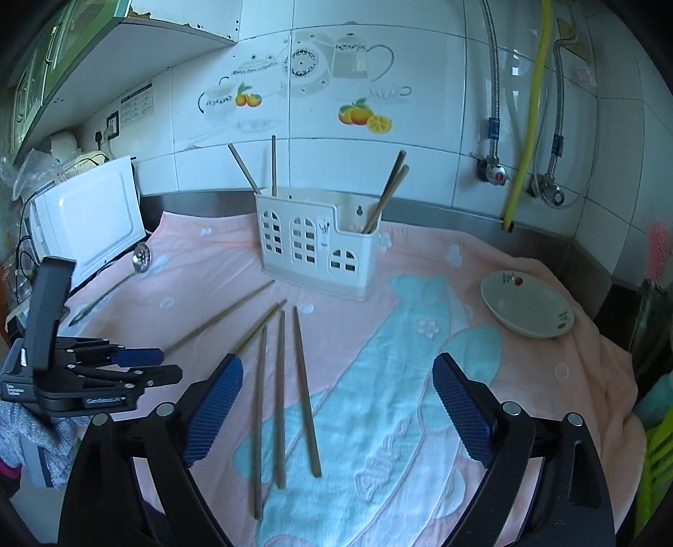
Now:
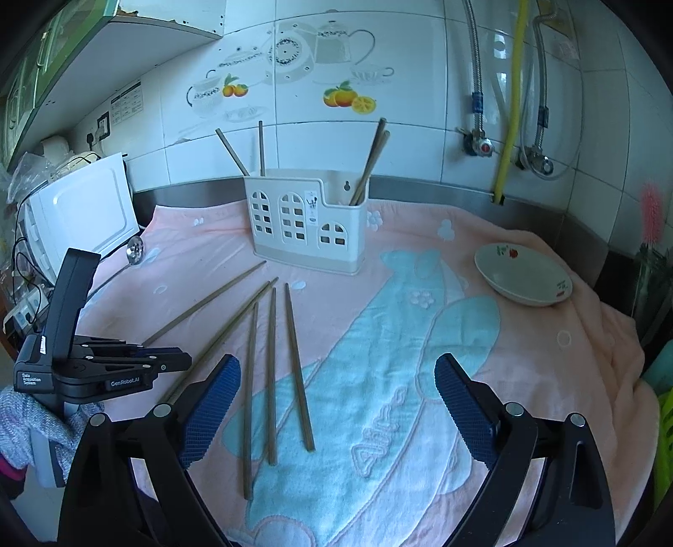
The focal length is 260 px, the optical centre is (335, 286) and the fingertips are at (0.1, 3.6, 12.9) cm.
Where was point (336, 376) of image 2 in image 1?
[342, 406]
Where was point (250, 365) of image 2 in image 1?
[260, 390]
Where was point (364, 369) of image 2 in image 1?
[369, 399]
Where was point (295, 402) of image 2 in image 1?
[303, 429]
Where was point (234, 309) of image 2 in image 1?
[243, 331]
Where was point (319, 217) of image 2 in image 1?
[330, 242]
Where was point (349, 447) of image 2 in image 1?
[353, 474]
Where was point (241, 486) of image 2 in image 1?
[252, 507]
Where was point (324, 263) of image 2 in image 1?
[333, 287]
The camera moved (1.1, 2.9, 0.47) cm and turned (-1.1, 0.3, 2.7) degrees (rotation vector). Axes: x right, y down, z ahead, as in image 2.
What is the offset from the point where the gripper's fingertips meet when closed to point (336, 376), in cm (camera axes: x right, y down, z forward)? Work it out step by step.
In image 1: (342, 406)
Lens distortion: too large to triangulate
Depth by eye ≈ 24.1 cm
Right of the camera ≈ 0.0 cm
Down from the camera ≈ 8.7 cm
Offset = (right, down, depth) − fingertips = (0.0, 8.7, 24.1) − (0.1, 3.6, 12.9) = (-0.1, 5.1, 11.2) cm
Between the fingers? no
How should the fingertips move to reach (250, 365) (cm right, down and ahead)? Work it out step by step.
In image 1: (260, 390)
Lens distortion: too large to triangulate
Depth by eye ≈ 25.0 cm
Right of the camera ≈ -8.8 cm
Down from the camera ≈ 8.2 cm
Offset = (right, down, depth) − fingertips = (-8.8, 8.2, 25.0) − (0.1, 3.6, 12.9) = (-8.9, 4.6, 12.1) cm
Between the fingers? no
